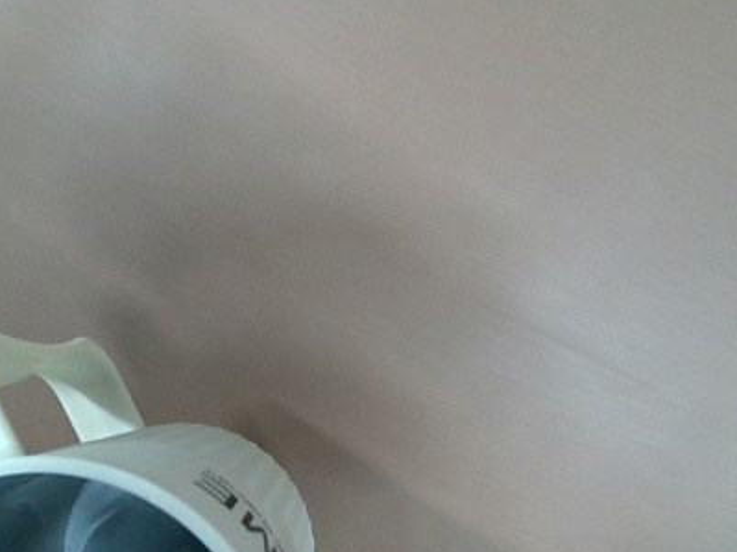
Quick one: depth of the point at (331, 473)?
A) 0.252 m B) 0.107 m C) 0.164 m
A
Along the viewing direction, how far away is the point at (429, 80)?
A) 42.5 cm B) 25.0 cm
B
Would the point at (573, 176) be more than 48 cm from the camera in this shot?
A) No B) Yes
A
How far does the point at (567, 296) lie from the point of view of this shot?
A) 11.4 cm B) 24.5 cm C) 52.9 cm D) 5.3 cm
B
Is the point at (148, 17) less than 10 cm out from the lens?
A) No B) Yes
A
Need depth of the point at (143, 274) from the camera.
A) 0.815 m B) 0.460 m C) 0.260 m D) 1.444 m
C
